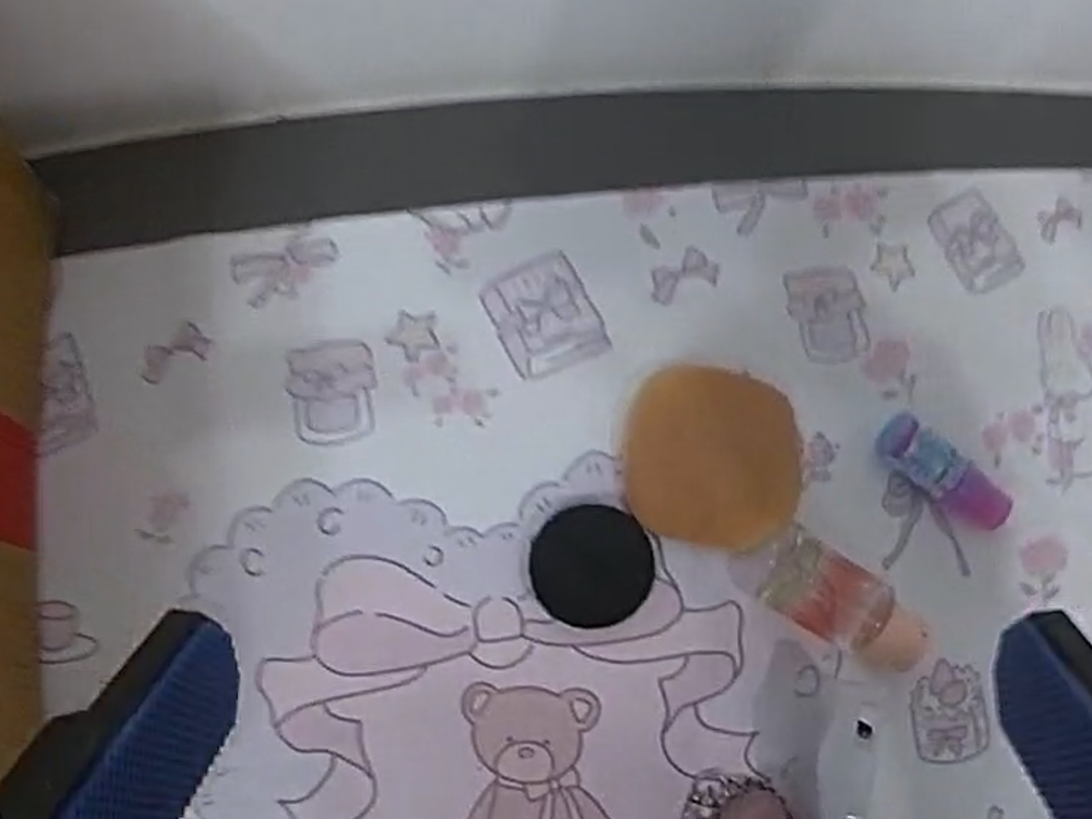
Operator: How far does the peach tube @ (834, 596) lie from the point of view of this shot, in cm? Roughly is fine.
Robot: about 28 cm
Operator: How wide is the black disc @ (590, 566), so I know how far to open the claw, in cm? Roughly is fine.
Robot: about 4 cm
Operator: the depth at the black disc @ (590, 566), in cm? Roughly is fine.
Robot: about 28 cm
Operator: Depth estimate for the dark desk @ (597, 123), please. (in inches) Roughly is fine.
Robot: about 14 in
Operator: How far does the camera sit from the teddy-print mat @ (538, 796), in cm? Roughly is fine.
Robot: about 26 cm
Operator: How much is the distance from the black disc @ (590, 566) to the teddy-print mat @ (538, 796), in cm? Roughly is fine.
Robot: about 8 cm
